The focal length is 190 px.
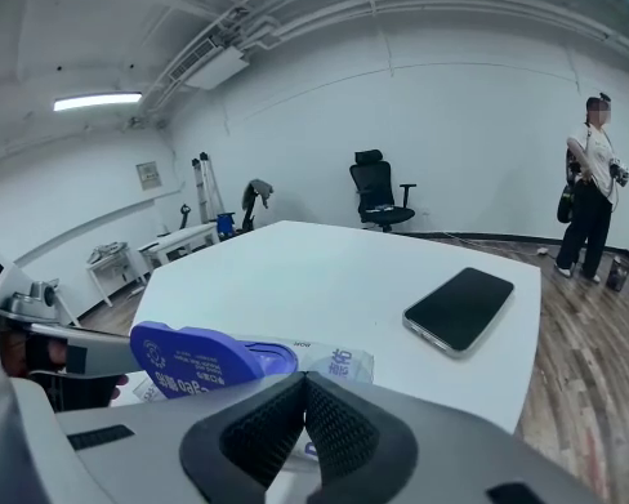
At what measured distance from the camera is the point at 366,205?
2.265 metres

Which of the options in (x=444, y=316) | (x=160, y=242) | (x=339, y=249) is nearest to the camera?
(x=444, y=316)

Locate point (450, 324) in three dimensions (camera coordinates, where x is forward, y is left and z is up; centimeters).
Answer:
(16.6, -13.9, -6.9)

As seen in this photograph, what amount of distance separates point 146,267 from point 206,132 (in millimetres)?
2703

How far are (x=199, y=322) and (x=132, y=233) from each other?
402.3 cm

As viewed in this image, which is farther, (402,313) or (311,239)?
(311,239)

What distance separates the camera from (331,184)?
2586mm

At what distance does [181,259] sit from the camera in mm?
654

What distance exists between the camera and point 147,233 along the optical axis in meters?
3.021

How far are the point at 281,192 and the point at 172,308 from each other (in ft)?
9.111

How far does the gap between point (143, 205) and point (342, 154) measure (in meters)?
3.594

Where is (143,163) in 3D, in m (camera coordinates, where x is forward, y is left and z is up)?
(2.831, 3.177, 1.783)

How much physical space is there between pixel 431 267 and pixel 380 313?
5.73 inches

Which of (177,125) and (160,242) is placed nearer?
(160,242)

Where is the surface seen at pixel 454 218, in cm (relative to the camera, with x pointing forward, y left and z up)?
(215.0, -173.4, 45.2)

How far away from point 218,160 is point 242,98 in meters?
1.101

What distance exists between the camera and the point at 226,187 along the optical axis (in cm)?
322.1

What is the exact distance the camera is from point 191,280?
0.435 metres

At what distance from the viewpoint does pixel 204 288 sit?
1.237 feet

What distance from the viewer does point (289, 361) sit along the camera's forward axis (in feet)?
0.460

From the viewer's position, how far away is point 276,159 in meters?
2.719

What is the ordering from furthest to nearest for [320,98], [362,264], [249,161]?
[249,161] → [320,98] → [362,264]

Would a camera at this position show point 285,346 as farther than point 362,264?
No
